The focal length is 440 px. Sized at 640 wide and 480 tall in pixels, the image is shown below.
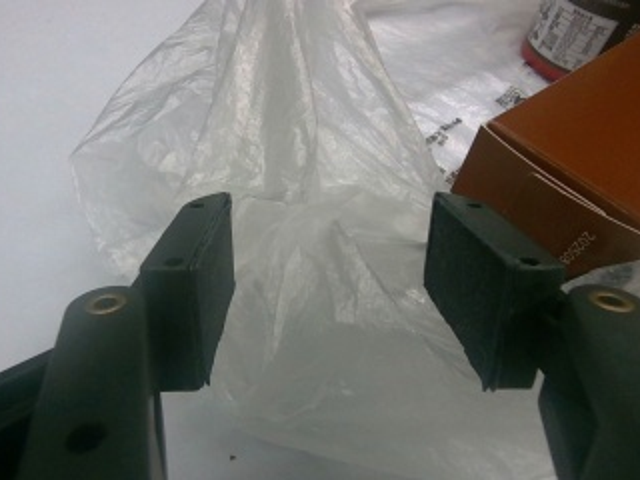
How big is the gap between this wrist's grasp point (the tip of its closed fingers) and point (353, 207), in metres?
0.046

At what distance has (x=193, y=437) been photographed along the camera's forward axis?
11.6cm

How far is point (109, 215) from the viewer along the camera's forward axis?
0.450ft

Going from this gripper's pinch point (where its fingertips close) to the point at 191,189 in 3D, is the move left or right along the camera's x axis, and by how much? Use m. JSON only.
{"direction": "left", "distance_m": 0.042}

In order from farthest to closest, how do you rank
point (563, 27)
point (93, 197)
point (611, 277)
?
point (563, 27)
point (93, 197)
point (611, 277)

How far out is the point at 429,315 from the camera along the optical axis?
0.438ft

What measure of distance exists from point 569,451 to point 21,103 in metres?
0.237

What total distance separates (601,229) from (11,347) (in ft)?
0.541

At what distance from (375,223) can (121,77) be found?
0.500ft

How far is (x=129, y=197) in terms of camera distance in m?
0.141

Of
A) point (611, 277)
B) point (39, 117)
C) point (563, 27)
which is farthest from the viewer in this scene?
point (563, 27)

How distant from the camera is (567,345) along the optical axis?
6.5 cm

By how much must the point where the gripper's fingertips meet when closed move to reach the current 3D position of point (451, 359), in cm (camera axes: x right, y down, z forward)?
(3.8, 4.0, 2.2)

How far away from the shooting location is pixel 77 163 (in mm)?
131

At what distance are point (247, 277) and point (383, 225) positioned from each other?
5.0 cm

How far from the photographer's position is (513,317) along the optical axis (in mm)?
73

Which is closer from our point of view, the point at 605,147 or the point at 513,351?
the point at 513,351

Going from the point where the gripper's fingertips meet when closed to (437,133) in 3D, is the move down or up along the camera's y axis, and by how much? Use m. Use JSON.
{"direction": "up", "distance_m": 0.044}

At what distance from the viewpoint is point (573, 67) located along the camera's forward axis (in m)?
0.224

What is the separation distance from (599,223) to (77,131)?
0.196 metres

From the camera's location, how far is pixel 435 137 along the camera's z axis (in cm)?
19.8

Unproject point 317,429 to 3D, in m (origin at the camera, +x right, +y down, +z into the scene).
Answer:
(-0.001, 0.052, 0.118)

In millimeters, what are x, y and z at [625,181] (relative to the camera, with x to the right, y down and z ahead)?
(74, -14, 108)

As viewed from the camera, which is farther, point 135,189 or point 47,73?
point 47,73

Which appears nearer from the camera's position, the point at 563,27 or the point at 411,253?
the point at 411,253

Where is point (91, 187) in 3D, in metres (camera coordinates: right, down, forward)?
(-0.072, -0.017, 0.134)

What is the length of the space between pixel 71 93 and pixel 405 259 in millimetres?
175
